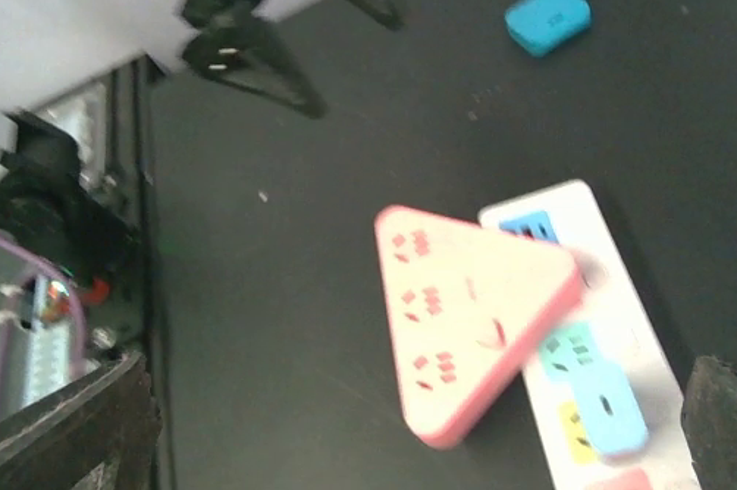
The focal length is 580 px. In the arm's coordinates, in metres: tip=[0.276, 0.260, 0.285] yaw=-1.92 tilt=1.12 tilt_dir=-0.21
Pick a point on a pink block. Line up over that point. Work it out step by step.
Pink block: at (505, 289)
Where the gripper would land: below the picture
Offset right in the picture: about -0.006 m
Offset up in the picture: about 0.124 m
Picture right, in the arm's axes = (cos(yaw), sin(yaw)) = (cos(-1.92), sin(-1.92)) = (-0.342, -0.940)
Picture up, in the arm's axes = (-sin(yaw), cos(yaw)) = (0.940, -0.342)
Move = offset right * picture right + offset up * picture up = -0.006 * (-0.342, -0.940) + 0.124 * (0.940, -0.342) = (0.119, -0.037) m
Goal = tip + move = (0.276, 0.260) + (0.119, -0.037) = (0.395, 0.223) m
Distance to move = sqrt(0.119^2 + (-0.037)^2) = 0.125 m
Lined up before moving (within 0.02 m)? 0.125 >= 0.02, so no
